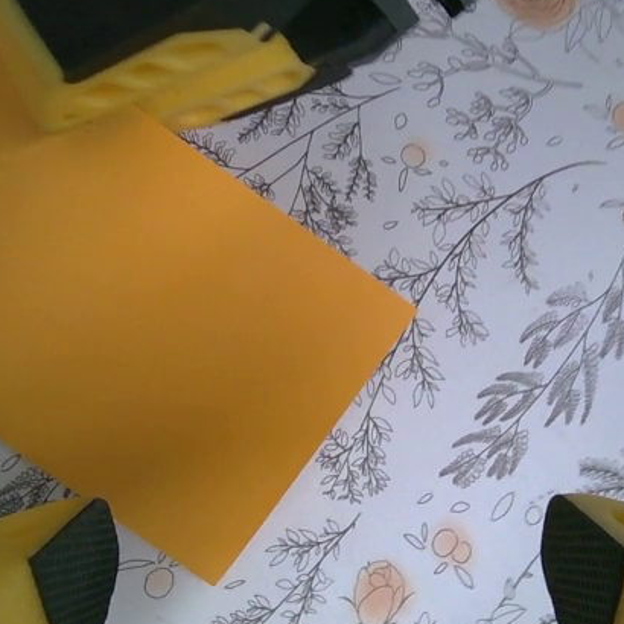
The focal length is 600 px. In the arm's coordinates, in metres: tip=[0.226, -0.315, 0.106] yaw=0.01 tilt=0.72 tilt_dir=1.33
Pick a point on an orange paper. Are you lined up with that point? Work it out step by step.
Orange paper: pixel (120, 312)
Going straight down, the gripper lands at: (269, 494)
Gap right in the picture ≈ -0.043 m
Gap up in the picture ≈ 0.049 m
Picture right, in the arm's axes = (cos(yaw), sin(yaw)) = (cos(0.01), sin(0.01)) = (1.000, 0.010)
Picture up, in the arm's axes = (-sin(yaw), cos(yaw)) = (-0.010, 1.000)
Move = gap right × picture right + gap up × picture up = -0.043 × (1.000, 0.010) + 0.049 × (-0.010, 1.000) = (-0.043, 0.049) m
Target = tip + move = (0.226, -0.315) + (-0.043, 0.049) = (0.183, -0.266) m
Distance to move = √((-0.043)² + 0.049²) = 0.065 m
Lined up (within 0.02 m)? 0.065 ≥ 0.02, so no
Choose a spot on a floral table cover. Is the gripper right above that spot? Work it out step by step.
Floral table cover: pixel (563, 168)
Going straight down, the gripper lands at: (269, 494)
Gap right in the picture ≈ 0.112 m
Gap up in the picture ≈ 0.115 m
Picture right, in the arm's axes = (cos(yaw), sin(yaw)) = (cos(0.01), sin(0.01)) = (1.000, 0.010)
Picture up, in the arm's axes = (-sin(yaw), cos(yaw)) = (-0.010, 1.000)
Move = gap right × picture right + gap up × picture up = 0.112 × (1.000, 0.010) + 0.115 × (-0.010, 1.000) = (0.111, 0.116) m
Target = tip + move = (0.226, -0.315) + (0.111, 0.116) = (0.337, -0.199) m
Distance to move = √(0.111² + 0.116²) = 0.161 m
Lined up (within 0.02 m)? 0.161 ≥ 0.02, so no
